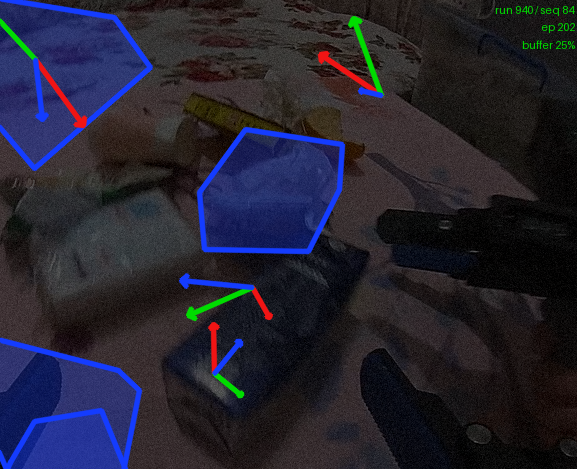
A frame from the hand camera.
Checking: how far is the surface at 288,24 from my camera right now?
Around 126.3cm
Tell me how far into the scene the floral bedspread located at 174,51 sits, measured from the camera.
Around 83.2cm
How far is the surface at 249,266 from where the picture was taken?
Around 25.3cm
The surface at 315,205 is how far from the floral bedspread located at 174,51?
Around 79.1cm
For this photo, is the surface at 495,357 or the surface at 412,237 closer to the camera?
The surface at 412,237
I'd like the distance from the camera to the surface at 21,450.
Around 6.5cm
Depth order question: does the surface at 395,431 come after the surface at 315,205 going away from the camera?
No
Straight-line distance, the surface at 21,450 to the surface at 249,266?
Around 19.5cm
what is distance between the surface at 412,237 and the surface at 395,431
Around 12.4cm
